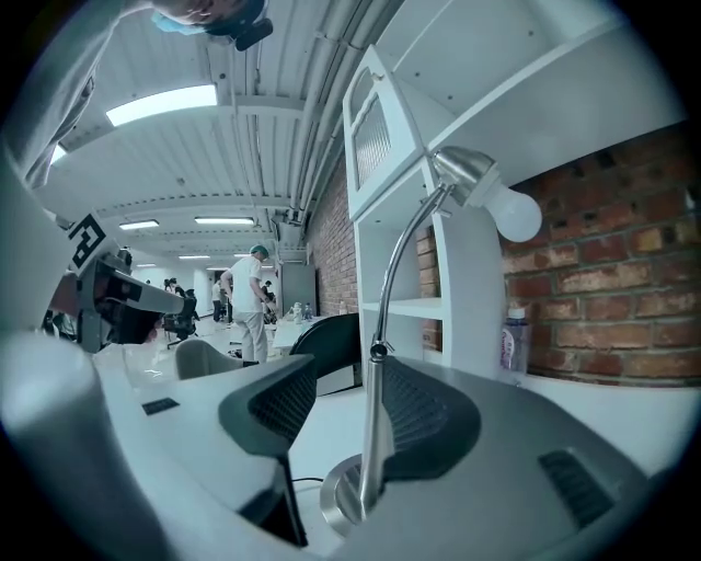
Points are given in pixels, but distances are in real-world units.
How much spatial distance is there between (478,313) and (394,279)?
28.2 cm

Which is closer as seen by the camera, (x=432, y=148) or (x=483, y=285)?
(x=432, y=148)

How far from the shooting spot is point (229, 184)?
2.228 m

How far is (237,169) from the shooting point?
1945mm

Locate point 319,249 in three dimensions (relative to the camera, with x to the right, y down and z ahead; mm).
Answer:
(-459, -434, 2402)

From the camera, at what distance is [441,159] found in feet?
0.443

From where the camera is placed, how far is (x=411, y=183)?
0.906ft

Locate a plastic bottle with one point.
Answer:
(514, 343)

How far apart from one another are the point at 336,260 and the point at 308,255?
1.592m

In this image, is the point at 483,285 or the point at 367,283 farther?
the point at 367,283

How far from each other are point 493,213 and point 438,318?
153 mm

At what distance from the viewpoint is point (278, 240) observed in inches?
135.71

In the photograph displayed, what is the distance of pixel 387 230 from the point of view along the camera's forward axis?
1.640 feet

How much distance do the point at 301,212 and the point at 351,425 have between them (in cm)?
300.5

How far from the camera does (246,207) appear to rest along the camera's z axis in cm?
269.3

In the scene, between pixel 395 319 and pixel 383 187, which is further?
pixel 395 319

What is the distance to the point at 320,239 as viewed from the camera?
235.2cm

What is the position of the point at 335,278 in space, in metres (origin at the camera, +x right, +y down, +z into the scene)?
(-0.149, 0.003, 1.682)
